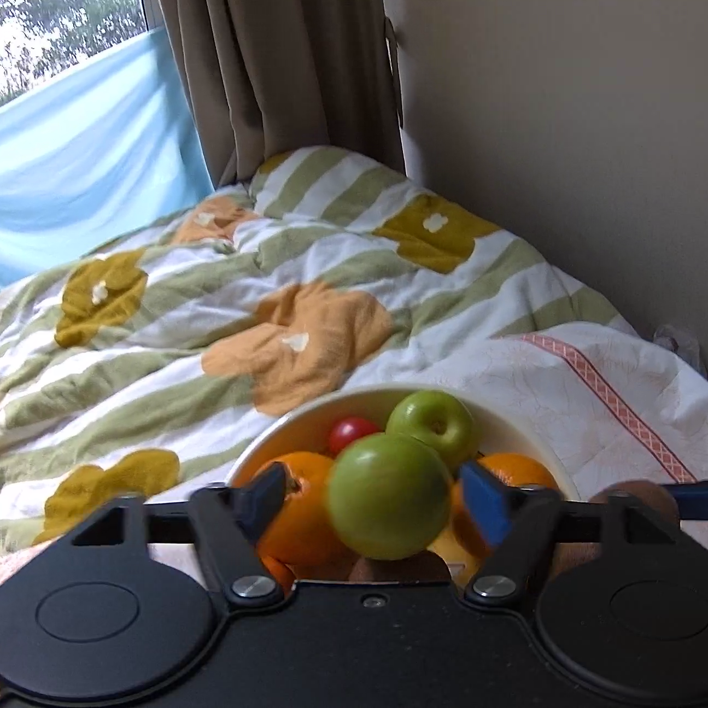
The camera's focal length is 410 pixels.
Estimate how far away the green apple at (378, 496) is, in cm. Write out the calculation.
Physical span ≈ 5.1 cm
Edges: (326, 495), (450, 498)
Apparent span = √((450 - 326)² + (498 - 495)²) = 124 px
Depth = focal length × physical span / apparent span = 410 × 5.1 / 124 = 16.9 cm
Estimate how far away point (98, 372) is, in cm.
57.6
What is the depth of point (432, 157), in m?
1.088
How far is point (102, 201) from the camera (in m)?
0.998
